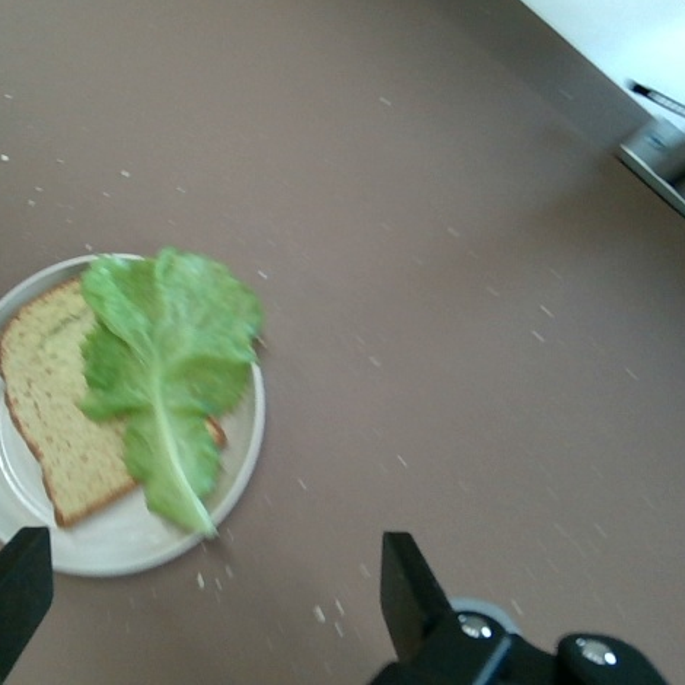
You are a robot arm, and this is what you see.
Would you say the leaf is left or right of the gripper?
left

Along the gripper's own up/down axis, how far is the leaf from the gripper's pointing line? A rough figure will do.
up: 28 mm

what depth is the leaf at
A rough figure will do.
348 mm

